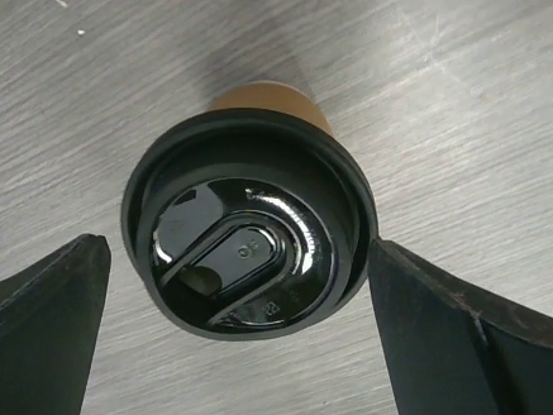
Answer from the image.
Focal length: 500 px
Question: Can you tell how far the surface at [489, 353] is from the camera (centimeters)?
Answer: 8.0 centimeters

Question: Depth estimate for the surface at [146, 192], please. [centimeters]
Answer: 14.9 centimeters

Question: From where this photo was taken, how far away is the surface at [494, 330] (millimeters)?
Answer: 81 millimeters

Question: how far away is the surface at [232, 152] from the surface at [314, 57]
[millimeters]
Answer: 108 millimeters

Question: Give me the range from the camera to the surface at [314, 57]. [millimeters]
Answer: 229 millimeters

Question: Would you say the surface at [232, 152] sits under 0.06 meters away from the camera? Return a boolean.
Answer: false

